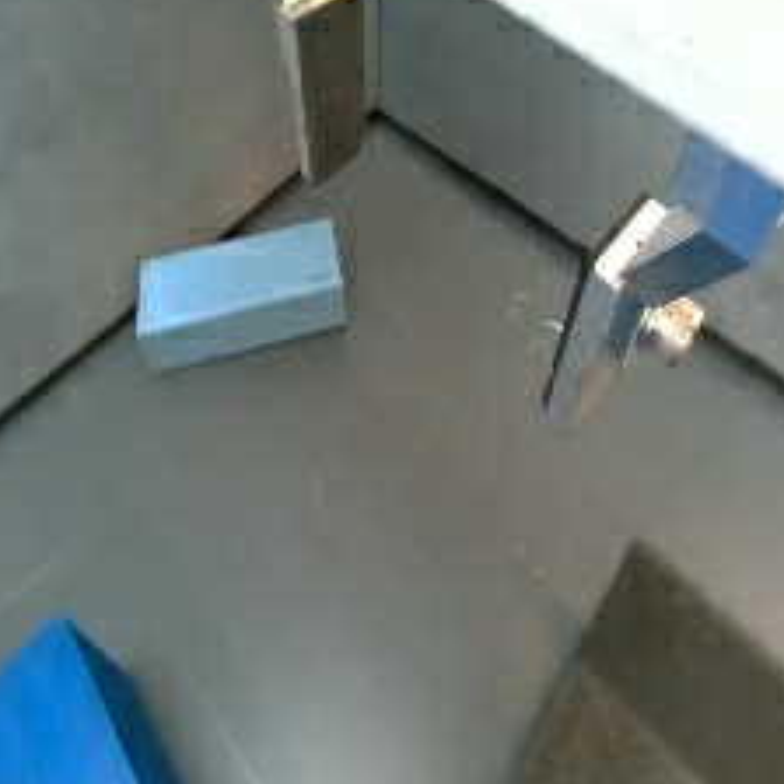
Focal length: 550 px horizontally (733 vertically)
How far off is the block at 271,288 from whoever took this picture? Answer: roughly 0.272 metres
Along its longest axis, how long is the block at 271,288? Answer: roughly 0.099 metres
